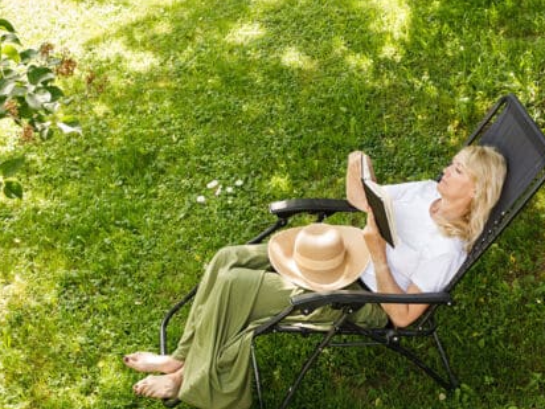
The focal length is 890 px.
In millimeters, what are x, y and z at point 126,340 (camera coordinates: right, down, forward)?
(-719, 672, 4479)

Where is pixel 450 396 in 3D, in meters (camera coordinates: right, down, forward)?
(0.81, 0.88, 4.04)

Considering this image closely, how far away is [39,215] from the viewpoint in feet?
17.2

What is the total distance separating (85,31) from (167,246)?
2592 mm

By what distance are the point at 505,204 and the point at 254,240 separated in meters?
1.26

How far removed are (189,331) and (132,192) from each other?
1.41m

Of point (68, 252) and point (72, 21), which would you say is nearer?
point (68, 252)

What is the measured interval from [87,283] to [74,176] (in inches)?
37.4

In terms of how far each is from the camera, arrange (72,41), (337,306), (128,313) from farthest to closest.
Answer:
(72,41)
(128,313)
(337,306)

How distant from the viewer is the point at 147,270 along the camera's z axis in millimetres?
4842

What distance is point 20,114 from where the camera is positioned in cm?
270

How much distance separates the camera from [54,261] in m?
4.95

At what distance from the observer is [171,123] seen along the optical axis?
5.82 metres

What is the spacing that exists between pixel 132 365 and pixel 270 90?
2.43 meters

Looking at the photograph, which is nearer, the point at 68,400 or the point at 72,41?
the point at 68,400

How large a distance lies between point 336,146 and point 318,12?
5.25 feet

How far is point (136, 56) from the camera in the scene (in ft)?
21.3

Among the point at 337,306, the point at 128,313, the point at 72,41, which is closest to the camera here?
the point at 337,306

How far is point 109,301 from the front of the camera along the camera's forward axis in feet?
15.4

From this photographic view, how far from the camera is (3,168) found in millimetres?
2541

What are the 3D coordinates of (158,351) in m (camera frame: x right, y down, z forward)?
(-0.55, 0.71, 4.40)

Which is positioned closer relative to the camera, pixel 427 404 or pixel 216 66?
pixel 427 404

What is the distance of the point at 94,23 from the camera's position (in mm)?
6925
